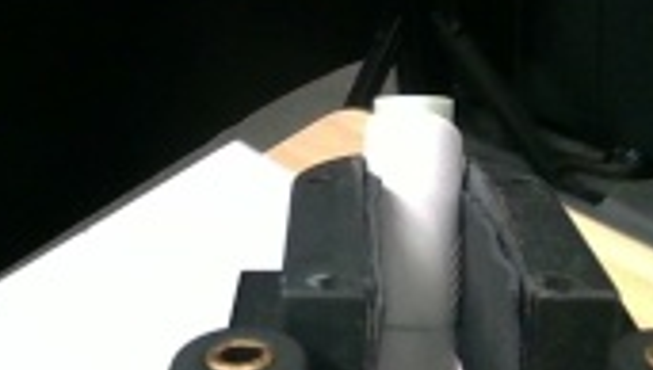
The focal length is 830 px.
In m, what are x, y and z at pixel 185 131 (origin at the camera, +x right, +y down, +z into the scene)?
(-0.229, -0.087, 1.346)

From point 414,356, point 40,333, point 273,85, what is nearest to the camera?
point 414,356

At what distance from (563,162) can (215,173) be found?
107.2cm

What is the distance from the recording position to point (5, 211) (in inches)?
46.99

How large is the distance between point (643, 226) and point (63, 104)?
924mm

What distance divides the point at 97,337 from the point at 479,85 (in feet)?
3.628

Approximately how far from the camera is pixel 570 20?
136.4 cm

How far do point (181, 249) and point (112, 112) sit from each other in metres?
0.797

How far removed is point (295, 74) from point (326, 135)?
2.839ft

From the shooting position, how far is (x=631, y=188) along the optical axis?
1424mm

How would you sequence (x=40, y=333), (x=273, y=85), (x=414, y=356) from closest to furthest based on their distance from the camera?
(x=414, y=356) → (x=40, y=333) → (x=273, y=85)

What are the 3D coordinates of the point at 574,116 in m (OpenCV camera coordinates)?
(0.440, -0.122, 1.470)

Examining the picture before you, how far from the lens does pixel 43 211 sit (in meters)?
1.233

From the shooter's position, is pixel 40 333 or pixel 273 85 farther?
pixel 273 85

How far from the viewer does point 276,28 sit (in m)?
1.380

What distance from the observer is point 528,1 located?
1.398m

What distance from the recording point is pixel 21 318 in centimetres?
47.8

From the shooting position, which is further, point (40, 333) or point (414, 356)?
point (40, 333)

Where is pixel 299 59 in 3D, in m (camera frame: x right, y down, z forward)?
(-0.046, -0.219, 1.439)

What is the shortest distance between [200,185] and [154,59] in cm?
75.7

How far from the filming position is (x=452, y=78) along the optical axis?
1.523 m

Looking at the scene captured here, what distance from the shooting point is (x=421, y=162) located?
0.087 meters
